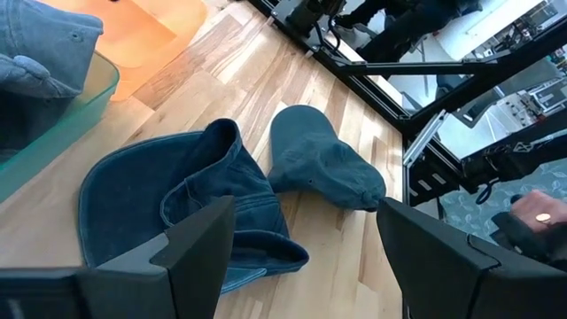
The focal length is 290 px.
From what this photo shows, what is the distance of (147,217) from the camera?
0.28 meters

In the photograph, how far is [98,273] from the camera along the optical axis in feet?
0.12

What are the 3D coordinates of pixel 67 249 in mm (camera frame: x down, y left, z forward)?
(74, 184, 241)

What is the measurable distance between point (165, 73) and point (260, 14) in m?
0.31

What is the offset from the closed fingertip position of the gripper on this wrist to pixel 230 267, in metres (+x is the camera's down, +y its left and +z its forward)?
(0.081, 0.062, 0.164)

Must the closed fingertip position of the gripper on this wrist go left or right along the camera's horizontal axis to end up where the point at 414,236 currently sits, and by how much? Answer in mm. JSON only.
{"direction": "right", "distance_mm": 27}

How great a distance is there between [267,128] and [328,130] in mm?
100

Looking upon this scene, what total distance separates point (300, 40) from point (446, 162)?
49.8 cm

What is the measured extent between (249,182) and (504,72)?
0.55m

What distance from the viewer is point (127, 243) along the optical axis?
0.26 metres

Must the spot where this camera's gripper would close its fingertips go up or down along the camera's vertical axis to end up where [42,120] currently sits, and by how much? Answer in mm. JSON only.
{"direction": "up", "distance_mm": 56}

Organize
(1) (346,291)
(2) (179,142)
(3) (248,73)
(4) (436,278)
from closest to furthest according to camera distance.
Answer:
(4) (436,278) → (2) (179,142) → (1) (346,291) → (3) (248,73)

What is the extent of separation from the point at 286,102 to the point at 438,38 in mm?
5525

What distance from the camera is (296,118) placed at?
0.46 m

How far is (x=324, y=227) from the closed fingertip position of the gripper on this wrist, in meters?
0.33

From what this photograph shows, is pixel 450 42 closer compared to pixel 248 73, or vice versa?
pixel 248 73

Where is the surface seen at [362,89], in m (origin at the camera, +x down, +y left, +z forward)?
(-0.173, -0.183, 0.678)

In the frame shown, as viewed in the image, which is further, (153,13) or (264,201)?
(153,13)

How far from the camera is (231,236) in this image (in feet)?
0.33

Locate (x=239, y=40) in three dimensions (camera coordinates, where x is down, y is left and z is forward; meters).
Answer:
(-0.221, 0.083, 0.519)

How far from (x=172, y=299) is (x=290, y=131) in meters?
0.39

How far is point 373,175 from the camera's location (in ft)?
1.25

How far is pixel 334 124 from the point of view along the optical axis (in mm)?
568

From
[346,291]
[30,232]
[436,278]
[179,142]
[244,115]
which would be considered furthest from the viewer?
[244,115]

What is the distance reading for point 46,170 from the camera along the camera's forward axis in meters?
0.26

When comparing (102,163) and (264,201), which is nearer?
(102,163)

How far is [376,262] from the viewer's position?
0.45 meters
